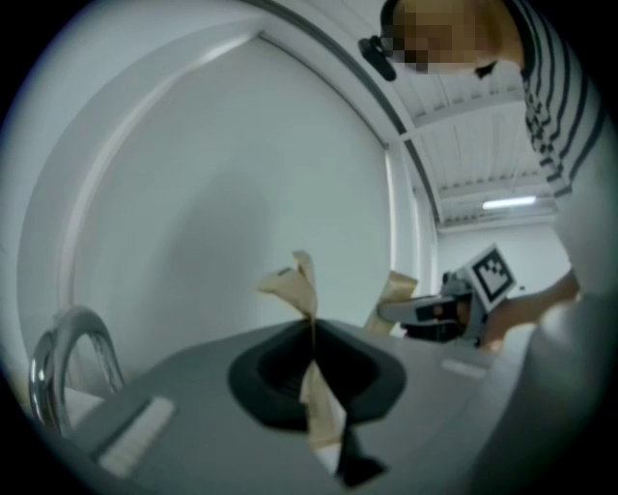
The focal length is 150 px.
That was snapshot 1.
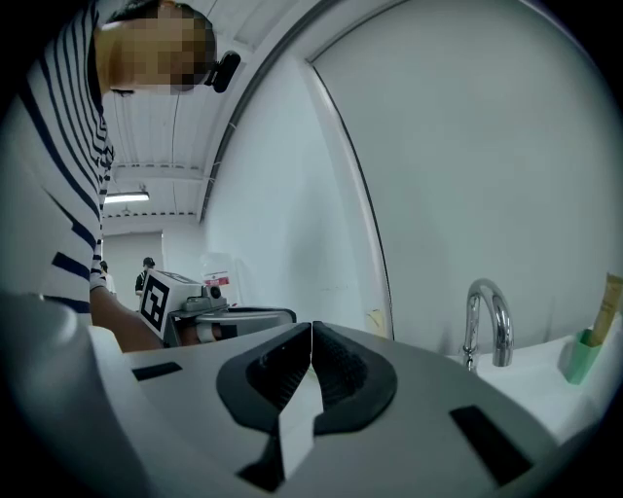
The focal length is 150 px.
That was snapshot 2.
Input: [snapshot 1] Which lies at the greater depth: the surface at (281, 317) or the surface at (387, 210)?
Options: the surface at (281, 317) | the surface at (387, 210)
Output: the surface at (387, 210)
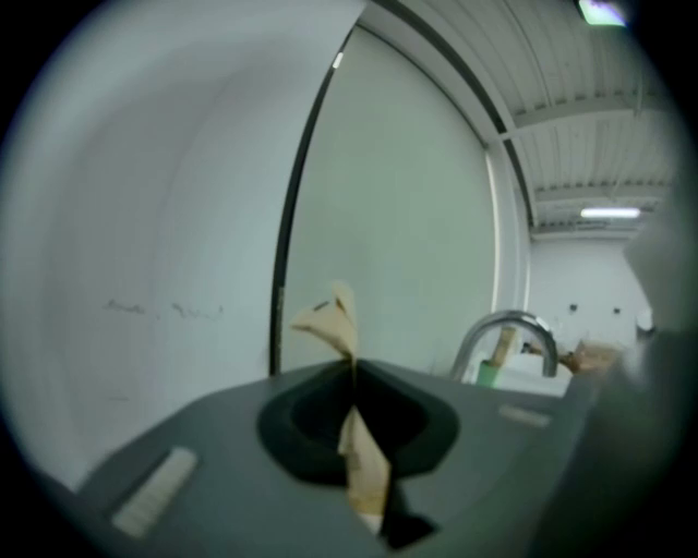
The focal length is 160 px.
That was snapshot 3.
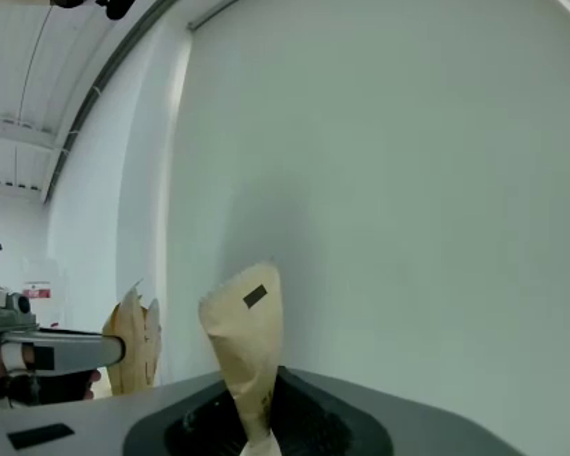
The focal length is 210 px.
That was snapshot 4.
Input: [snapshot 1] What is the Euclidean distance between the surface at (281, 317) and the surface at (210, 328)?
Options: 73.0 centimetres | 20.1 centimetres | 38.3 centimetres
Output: 20.1 centimetres
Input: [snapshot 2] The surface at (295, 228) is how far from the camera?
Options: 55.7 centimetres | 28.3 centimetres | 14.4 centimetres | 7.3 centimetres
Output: 55.7 centimetres
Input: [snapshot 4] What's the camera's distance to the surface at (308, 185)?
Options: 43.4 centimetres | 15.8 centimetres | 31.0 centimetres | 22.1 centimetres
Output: 43.4 centimetres
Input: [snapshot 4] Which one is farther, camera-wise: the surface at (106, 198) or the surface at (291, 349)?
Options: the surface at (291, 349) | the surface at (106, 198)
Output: the surface at (106, 198)
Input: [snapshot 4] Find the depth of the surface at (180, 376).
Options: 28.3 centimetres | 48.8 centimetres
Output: 48.8 centimetres
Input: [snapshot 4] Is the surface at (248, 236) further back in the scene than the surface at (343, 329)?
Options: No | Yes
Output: Yes
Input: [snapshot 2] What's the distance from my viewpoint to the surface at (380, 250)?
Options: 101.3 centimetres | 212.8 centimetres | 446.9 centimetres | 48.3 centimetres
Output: 48.3 centimetres
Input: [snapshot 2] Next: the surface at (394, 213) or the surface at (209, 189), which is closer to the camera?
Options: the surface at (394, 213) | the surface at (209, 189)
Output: the surface at (394, 213)
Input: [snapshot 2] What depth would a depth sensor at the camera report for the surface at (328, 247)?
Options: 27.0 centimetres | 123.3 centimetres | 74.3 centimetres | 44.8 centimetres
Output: 44.8 centimetres
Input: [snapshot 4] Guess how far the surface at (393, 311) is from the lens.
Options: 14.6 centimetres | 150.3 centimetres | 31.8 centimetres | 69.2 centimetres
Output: 31.8 centimetres
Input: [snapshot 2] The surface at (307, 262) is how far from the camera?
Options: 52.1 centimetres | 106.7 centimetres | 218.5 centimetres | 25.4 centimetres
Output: 52.1 centimetres
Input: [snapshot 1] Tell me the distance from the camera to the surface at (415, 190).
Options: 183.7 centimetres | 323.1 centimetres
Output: 183.7 centimetres
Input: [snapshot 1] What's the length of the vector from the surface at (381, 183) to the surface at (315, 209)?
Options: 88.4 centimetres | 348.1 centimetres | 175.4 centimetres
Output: 88.4 centimetres
